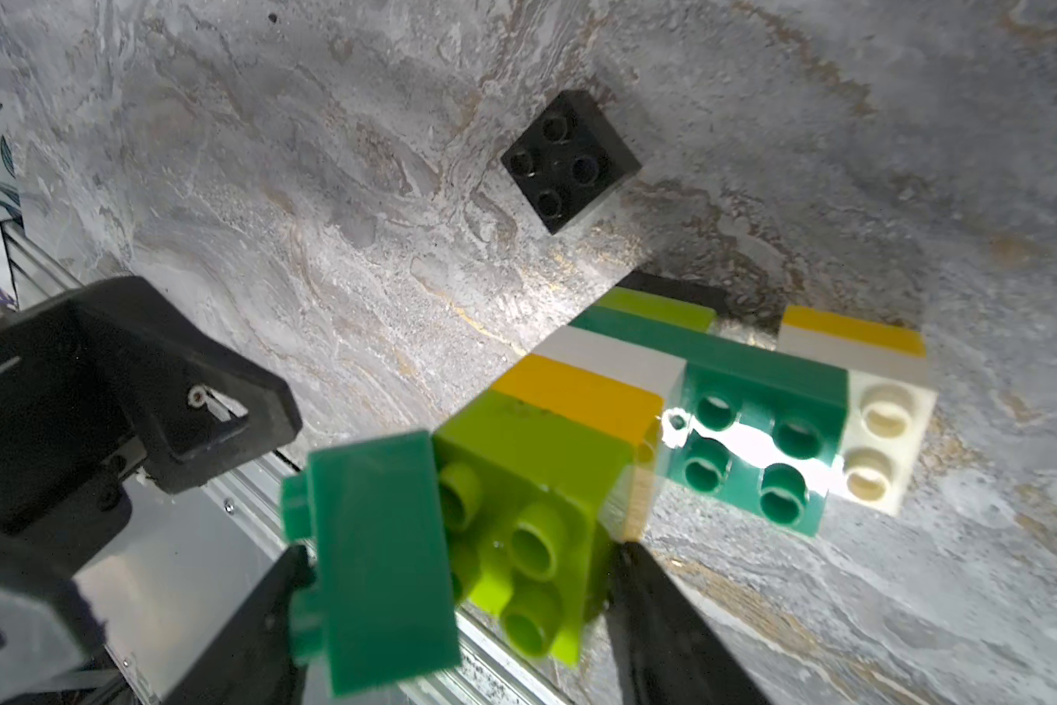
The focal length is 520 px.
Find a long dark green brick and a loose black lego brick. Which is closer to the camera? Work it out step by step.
Long dark green brick: pixel (375, 564), depth ≈ 7.7 cm
Loose black lego brick: pixel (568, 159), depth ≈ 16.8 cm
Comparison: 7.7 < 16.8
Closer: long dark green brick
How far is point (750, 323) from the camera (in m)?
0.17
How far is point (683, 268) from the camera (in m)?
0.17
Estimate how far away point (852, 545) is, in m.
0.16
